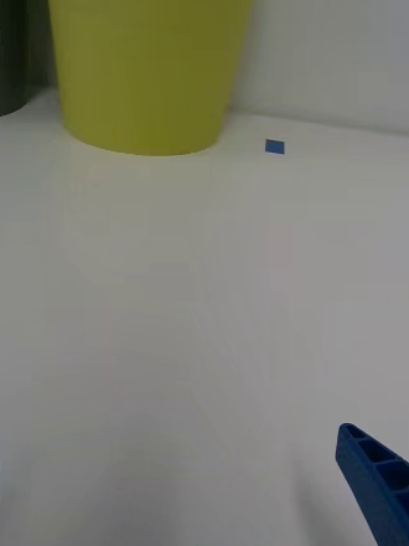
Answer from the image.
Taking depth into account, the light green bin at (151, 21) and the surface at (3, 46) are 0.16 metres apart.
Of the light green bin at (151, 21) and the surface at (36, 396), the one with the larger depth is the light green bin at (151, 21).
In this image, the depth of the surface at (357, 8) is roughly 0.52 metres.
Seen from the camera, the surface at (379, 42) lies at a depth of 0.54 metres.
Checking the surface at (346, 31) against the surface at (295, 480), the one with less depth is the surface at (295, 480).
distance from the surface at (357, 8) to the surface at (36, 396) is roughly 0.51 metres
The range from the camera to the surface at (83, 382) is 0.21 metres.
